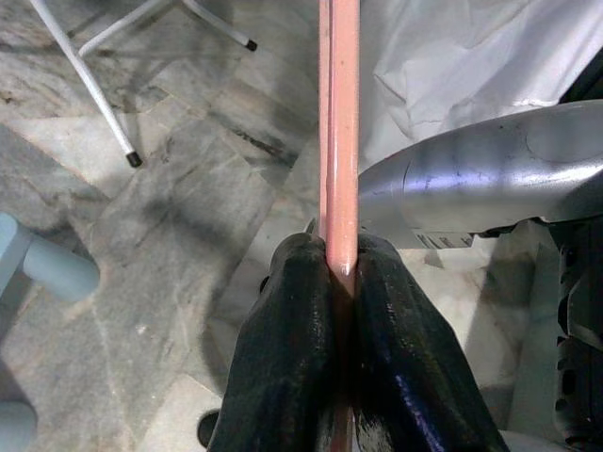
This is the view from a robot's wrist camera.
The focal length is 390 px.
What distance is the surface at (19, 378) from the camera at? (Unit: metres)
Somewhere near 0.673 m.
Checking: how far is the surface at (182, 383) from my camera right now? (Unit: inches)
It's about 28.4 in away.
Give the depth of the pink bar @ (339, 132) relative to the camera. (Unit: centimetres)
Close to 8.1 cm.
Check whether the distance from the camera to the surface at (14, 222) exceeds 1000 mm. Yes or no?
no
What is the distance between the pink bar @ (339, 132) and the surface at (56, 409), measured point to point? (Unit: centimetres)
I'd say 80.7 cm.
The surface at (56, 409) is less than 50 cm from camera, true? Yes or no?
no
